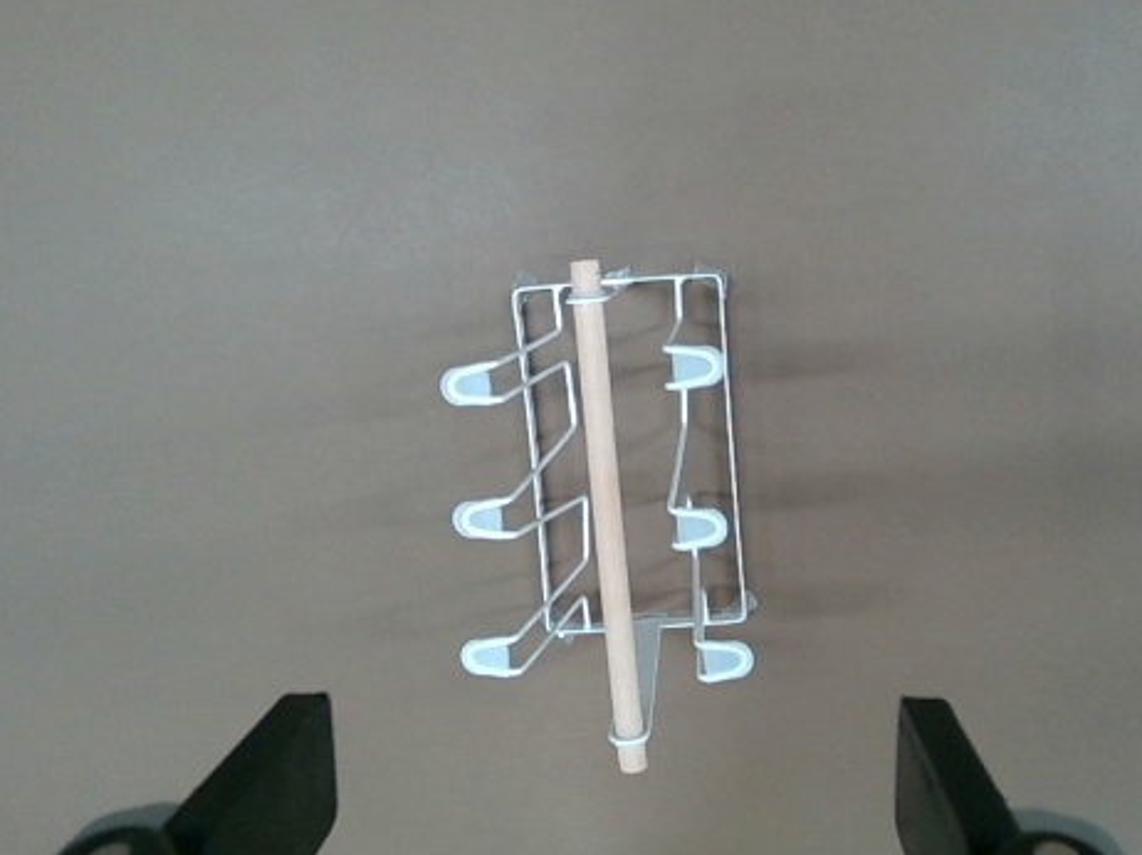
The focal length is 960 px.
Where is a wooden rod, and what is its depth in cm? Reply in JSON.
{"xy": [582, 273], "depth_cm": 43.4}
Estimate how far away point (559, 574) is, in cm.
63.8
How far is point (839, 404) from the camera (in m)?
0.616
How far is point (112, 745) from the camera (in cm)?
66.7
